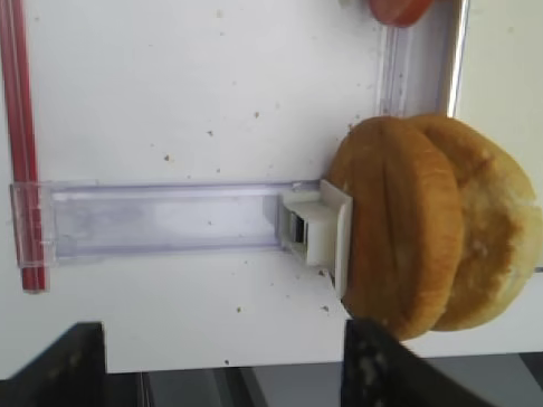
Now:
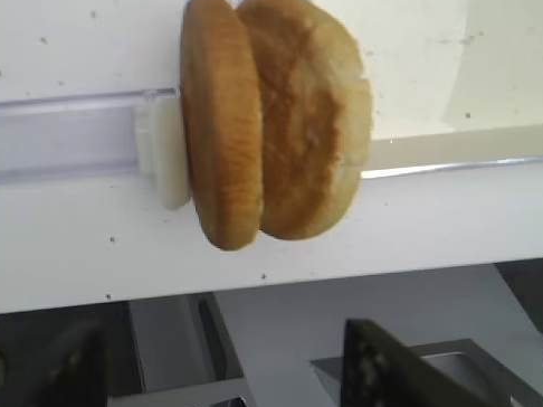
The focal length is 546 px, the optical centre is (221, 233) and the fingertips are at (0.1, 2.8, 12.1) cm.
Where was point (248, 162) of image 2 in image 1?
[448, 272]
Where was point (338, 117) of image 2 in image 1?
[514, 236]
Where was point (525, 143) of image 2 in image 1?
out of view
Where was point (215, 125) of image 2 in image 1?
[423, 240]
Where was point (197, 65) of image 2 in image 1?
[395, 183]
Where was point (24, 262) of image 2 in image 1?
[158, 326]
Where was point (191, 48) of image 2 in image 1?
[383, 166]
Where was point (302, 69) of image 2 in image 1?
[473, 190]
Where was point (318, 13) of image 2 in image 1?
[491, 146]
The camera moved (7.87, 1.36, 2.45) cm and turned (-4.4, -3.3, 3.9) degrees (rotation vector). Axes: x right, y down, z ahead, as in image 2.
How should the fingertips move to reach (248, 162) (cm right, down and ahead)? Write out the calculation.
Match in image 1: (448, 272)
Lens distortion: small
Without the rotation = (448, 272) rotated by (4.4, 3.3, -3.9) degrees = (486, 214)
Shift in x = 486 - 248 = 238 px
Pixels from centre = 486 - 221 = 265 px
Depth = (focal length * move right - pixels from centre * move ahead) / shift = (546 * 7.87 - 265 * 2.45) / 238 = (4297.02 - 649.25) / 238 = 3647.77 / 238 = 15.3 cm
Right of the camera = (x - centre x) * depth / focal length = (248 - 221) * 15.3 / 546 = 0.8 cm
Down from the camera = (y - centre y) * depth / focal length = (162 - 233) * 15.3 / 546 = -2.0 cm
From the fingertips = (right, down, depth) - fingertips = (0.8, -2.0, 15.3) - (0.1, 2.8, 12.1) = (0.7, -4.8, 3.2) cm
If I closed now, would that point be between the fingertips? no
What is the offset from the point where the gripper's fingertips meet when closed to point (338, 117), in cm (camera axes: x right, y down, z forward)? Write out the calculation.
Match in image 1: (514, 236)
Lens distortion: small
Without the rotation = (514, 236) rotated by (4.4, 3.3, -3.9) degrees = (555, 172)
Shift in x = 555 - 338 = 217 px
Pixels from centre = 555 - 221 = 334 px
Depth = (focal length * move right - pixels from centre * move ahead) / shift = (546 * 7.87 - 334 * 2.45) / 217 = (4297.02 - 818.3) / 217 = 3478.72 / 217 = 16.0 cm
Right of the camera = (x - centre x) * depth / focal length = (338 - 221) * 16.0 / 546 = 3.4 cm
Down from the camera = (y - centre y) * depth / focal length = (117 - 233) * 16.0 / 546 = -3.4 cm
From the fingertips = (right, down, depth) - fingertips = (3.4, -3.4, 16.0) - (0.1, 2.8, 12.1) = (3.3, -6.2, 3.9) cm
If I closed now, would that point be between the fingertips? no
